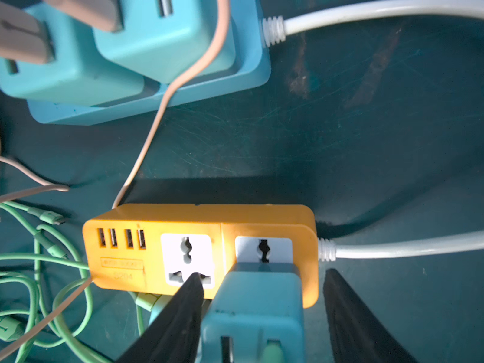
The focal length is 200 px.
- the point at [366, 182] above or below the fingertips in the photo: Above.
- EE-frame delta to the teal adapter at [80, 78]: 7.1 cm left, then 8.2 cm up, then 2.3 cm forward.
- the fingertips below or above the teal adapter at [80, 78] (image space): Below.
